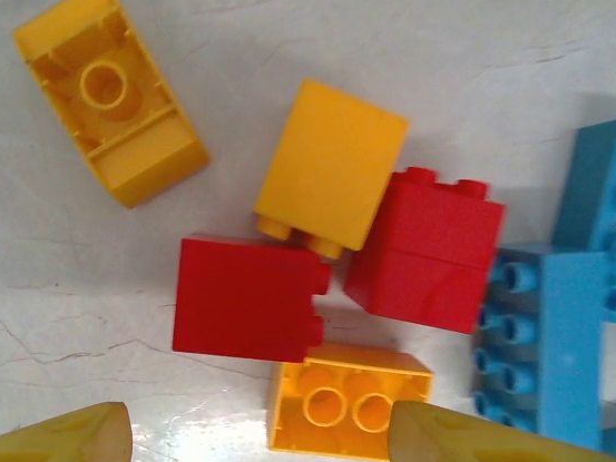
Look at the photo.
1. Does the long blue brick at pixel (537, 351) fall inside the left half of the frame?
No
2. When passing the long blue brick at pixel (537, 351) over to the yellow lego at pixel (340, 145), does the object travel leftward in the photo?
Yes
